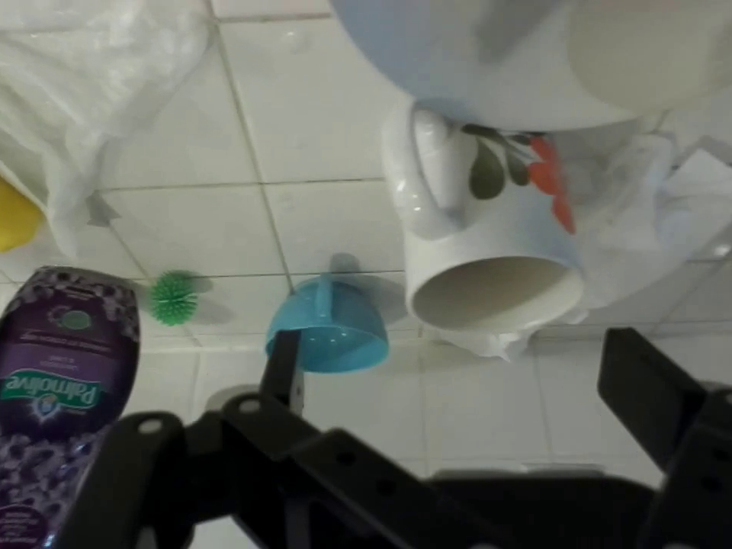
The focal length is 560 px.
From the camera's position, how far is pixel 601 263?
1.294 ft

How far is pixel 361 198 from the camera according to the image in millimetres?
363

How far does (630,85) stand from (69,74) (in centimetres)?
26.3

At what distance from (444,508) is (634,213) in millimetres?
297

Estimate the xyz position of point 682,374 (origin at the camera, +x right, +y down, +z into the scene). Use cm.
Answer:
(7.2, 2.3, 13.0)

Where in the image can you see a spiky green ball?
[173,297]

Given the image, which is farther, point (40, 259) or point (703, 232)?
point (40, 259)

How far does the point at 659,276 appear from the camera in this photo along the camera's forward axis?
0.422 meters

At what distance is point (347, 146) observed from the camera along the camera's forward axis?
32.1cm

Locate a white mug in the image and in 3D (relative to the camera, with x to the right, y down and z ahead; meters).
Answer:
(493, 222), at (0.060, -0.025, 0.265)

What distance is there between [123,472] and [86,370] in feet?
1.145

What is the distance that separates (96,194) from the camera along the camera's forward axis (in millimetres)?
354

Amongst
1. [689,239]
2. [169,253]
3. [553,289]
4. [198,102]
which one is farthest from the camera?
[169,253]

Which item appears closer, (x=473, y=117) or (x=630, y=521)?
(x=630, y=521)

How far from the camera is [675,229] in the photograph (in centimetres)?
35.1

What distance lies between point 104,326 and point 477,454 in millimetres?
343

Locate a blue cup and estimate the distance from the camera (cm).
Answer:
(333, 346), 48.7 cm

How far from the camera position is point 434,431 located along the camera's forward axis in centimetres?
53.2

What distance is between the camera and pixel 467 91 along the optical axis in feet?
0.865

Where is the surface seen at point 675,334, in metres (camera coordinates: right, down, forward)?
(0.304, 0.059, 0.560)
